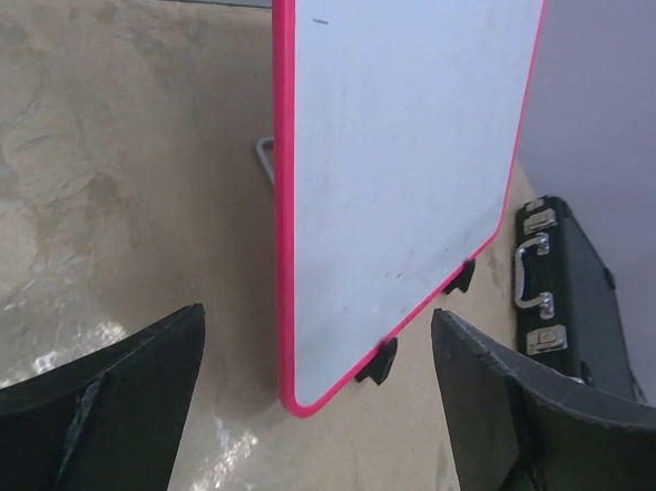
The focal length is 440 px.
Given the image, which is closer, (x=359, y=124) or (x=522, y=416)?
(x=522, y=416)

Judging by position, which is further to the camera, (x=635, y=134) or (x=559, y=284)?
(x=635, y=134)

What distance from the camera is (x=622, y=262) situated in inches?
28.54

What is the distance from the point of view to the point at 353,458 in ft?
0.85

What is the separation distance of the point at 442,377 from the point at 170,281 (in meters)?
0.14

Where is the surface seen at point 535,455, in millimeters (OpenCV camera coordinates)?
(33, 34, 68)

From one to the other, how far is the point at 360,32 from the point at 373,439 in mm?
234

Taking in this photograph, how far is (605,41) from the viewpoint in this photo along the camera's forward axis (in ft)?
2.06

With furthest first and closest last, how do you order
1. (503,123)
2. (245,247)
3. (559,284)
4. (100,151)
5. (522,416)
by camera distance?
(559,284)
(503,123)
(245,247)
(100,151)
(522,416)

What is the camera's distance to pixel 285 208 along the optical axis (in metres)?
0.16

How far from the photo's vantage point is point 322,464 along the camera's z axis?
24.2cm

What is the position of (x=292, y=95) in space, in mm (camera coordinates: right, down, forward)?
(-12, -51, 147)

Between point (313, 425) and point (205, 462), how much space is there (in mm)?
68

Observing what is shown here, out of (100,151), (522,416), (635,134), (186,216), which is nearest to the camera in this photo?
(522,416)

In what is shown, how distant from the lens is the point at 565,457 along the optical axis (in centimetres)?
5.9

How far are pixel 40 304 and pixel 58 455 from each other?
124 millimetres

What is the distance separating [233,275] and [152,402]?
0.14 meters

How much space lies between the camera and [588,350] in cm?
45.7

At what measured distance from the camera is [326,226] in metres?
0.19

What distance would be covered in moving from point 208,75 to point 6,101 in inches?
4.63

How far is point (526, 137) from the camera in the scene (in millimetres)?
735

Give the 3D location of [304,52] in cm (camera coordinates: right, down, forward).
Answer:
(-0.8, -6.5, 14.7)

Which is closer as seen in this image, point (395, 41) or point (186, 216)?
point (395, 41)
